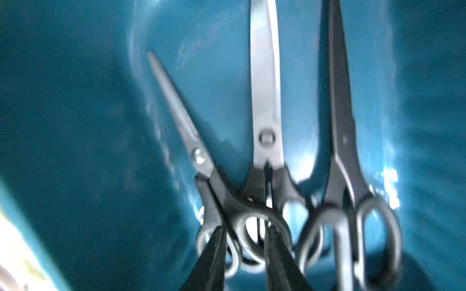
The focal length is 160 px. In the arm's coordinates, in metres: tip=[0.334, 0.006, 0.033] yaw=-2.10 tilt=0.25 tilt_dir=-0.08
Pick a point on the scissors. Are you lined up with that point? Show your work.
Scissors: at (345, 177)
Going straight down, the gripper lands at: (237, 226)
Error right in the picture ≈ 0.062 m
Error up in the picture ≈ 0.032 m
Picture right, in the arm's axes = (cos(yaw), sin(yaw)) = (cos(-2.10), sin(-2.10)) = (-0.505, -0.863)
Picture up, in the arm's axes = (-sin(yaw), cos(yaw)) = (0.863, -0.505)
Move = error right · picture right + error up · picture up = 0.062 · (-0.505, -0.863) + 0.032 · (0.863, -0.505) = (-0.004, -0.070) m
Goal = tip + move = (0.334, 0.006) + (-0.004, -0.070) = (0.330, -0.064) m
Distance to move = √((-0.004)² + (-0.070)²) = 0.070 m
Lined up (within 0.02 m)? 0.070 ≥ 0.02, so no
